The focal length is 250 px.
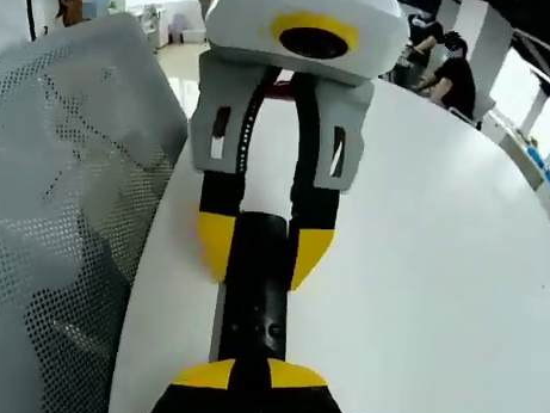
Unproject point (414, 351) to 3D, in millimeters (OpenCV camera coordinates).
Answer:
(113, 106, 150)

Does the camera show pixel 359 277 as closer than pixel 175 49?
Yes

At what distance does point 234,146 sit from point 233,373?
0.362ft

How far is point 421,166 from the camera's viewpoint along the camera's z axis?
333 mm

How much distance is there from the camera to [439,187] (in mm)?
309

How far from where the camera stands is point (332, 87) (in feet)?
0.406

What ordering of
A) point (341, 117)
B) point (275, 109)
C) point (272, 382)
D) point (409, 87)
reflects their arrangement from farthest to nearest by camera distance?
point (409, 87) → point (275, 109) → point (341, 117) → point (272, 382)

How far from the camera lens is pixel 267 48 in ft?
0.305

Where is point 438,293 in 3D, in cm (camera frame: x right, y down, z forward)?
(15.6, 7.4, 19.0)

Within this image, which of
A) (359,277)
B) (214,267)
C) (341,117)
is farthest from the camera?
(359,277)

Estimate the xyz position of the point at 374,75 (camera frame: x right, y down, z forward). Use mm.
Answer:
(45, -59, 96)

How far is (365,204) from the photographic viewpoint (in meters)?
0.240

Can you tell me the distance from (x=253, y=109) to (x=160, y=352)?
0.490ft

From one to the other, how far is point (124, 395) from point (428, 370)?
21.7 cm

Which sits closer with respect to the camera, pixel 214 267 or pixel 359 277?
pixel 214 267

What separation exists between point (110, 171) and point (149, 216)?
0.173 ft

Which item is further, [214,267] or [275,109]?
[275,109]

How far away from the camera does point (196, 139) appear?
127mm

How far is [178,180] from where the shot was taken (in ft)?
0.688

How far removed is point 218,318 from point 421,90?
2254 millimetres

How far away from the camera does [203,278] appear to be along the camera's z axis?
0.514 ft

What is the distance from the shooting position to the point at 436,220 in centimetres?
25.7

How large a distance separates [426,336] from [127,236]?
0.841 ft
